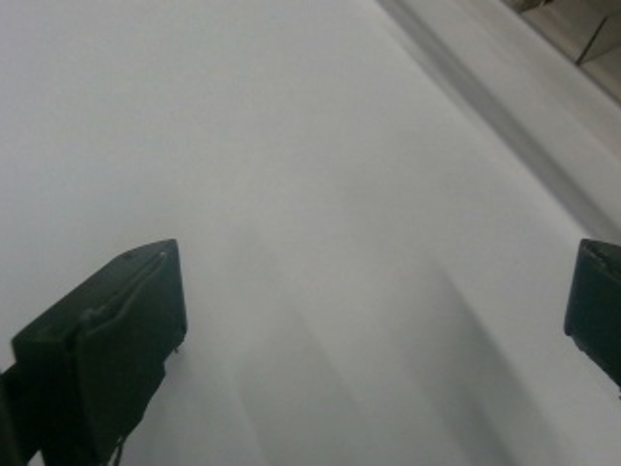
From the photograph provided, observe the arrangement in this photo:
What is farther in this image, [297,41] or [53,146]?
[297,41]

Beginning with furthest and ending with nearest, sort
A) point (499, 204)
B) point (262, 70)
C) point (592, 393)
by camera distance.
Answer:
point (262, 70)
point (499, 204)
point (592, 393)

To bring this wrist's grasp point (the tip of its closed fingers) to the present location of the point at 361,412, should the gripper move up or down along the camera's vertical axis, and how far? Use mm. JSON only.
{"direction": "down", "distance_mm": 43}

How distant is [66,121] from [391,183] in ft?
0.391

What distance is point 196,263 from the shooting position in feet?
0.441

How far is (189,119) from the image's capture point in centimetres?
16.0

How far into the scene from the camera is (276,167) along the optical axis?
0.493 ft

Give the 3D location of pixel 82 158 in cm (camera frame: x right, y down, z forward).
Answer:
(-7.9, -2.6, 15.1)

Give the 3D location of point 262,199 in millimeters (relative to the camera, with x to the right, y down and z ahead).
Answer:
(-16, -12, 145)

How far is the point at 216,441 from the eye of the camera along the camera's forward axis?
0.369ft

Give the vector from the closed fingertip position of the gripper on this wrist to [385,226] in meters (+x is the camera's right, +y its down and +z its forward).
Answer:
(0.009, -0.009, 0.029)

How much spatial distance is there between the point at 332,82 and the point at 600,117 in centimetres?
10.9

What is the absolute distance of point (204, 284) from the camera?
131 millimetres

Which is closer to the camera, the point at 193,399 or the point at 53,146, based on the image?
the point at 193,399

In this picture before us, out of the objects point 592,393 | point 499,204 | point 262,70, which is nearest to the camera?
point 592,393

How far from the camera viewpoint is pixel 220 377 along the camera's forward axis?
0.120 metres

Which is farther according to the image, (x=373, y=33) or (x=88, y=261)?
(x=373, y=33)

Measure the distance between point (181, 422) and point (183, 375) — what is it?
1.2 centimetres

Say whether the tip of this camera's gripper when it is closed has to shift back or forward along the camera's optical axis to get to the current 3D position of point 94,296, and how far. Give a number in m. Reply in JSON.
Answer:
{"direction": "back", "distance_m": 0.042}

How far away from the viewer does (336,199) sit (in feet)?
0.476

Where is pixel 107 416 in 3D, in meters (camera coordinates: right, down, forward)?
(-0.031, 0.028, 0.066)

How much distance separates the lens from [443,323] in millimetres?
126

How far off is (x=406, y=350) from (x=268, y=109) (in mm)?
101

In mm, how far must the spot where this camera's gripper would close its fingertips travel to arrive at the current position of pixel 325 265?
26

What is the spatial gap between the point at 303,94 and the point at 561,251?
0.362ft

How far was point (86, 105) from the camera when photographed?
6.36 inches

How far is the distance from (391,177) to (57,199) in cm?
11.2
